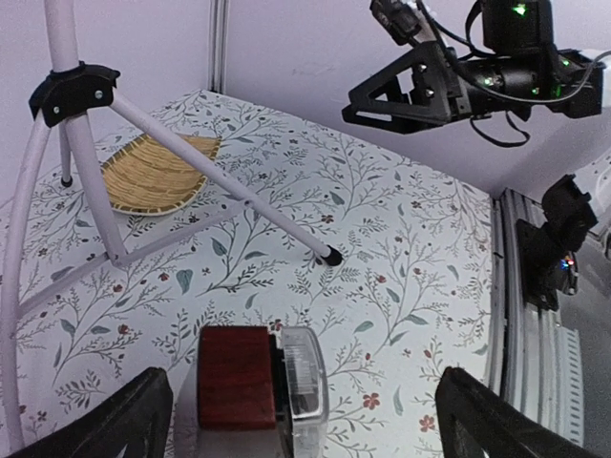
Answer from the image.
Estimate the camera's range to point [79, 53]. 39.2 cm.
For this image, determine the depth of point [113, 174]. 41.9 cm.
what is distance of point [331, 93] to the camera 67.2 cm.
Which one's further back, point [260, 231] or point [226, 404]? Point [260, 231].
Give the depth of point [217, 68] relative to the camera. 72.1 cm.
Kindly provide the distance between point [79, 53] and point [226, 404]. 56.4 cm.
